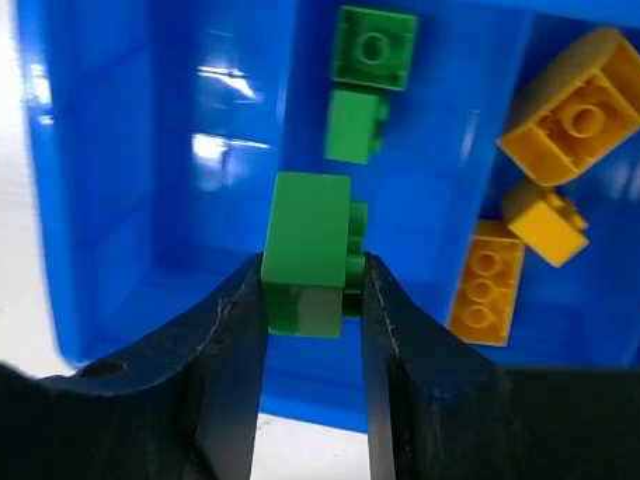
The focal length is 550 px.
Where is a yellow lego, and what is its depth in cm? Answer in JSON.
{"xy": [598, 91], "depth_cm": 21.4}
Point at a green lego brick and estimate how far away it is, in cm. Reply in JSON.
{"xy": [374, 40], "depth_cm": 23.6}
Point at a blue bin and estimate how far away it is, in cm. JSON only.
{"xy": [177, 40], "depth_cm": 26.8}
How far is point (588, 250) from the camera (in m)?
0.286
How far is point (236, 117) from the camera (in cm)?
28.2
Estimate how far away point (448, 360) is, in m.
0.078
